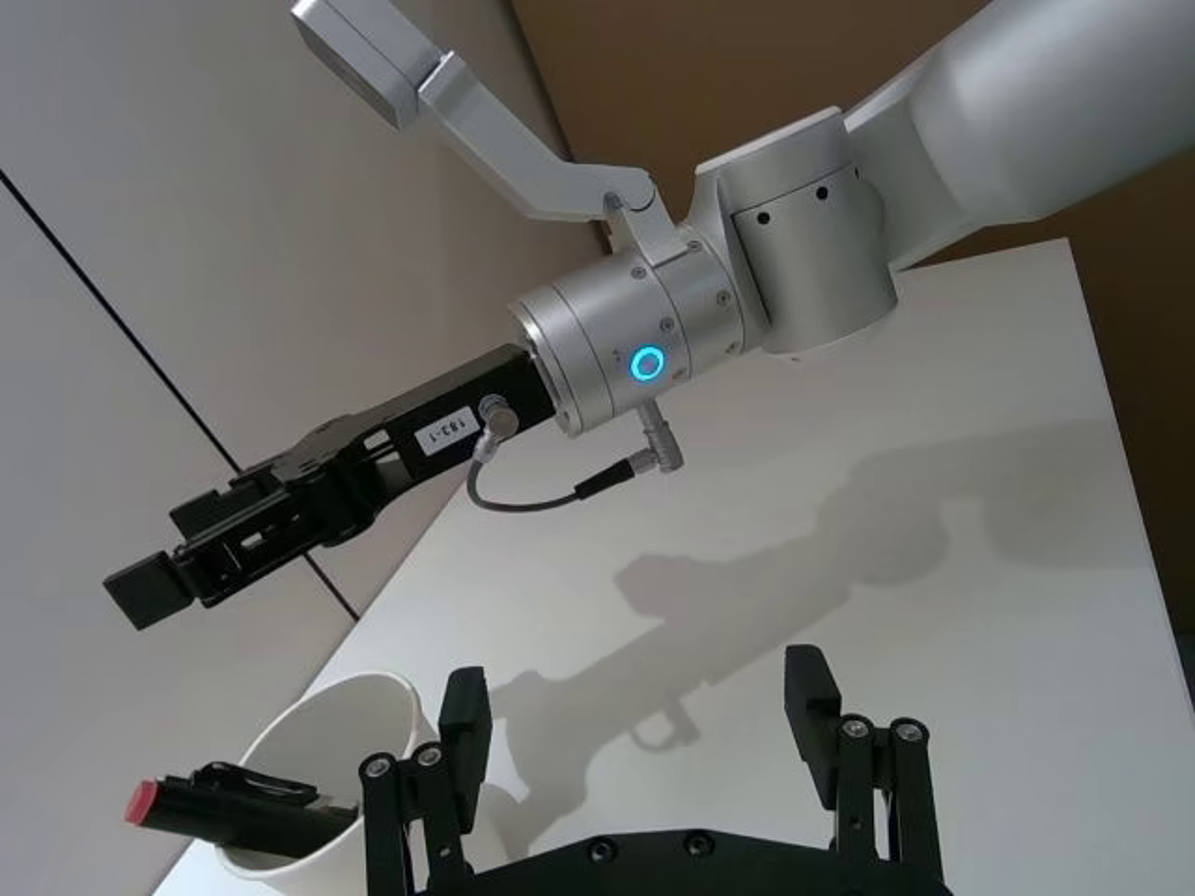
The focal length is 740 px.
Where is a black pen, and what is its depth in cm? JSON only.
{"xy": [238, 807], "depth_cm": 25.4}
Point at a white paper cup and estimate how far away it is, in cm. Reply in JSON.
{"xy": [366, 714], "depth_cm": 31.1}
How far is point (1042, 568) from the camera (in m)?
0.369
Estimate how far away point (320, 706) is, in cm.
30.6
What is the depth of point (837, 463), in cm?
49.9
